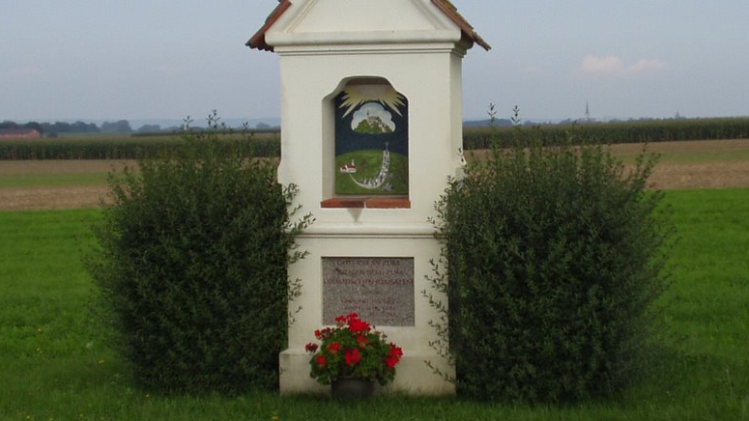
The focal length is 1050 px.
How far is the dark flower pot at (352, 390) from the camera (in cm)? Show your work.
Endpoints: (330, 390), (375, 388)
Actual span ≈ 31.2 cm
Apparent span = √((375 - 330)² + (390 - 388)²) = 45 px
Depth = focal length × actual span / apparent span = 1050 × 31.2 / 45 = 728.0 cm
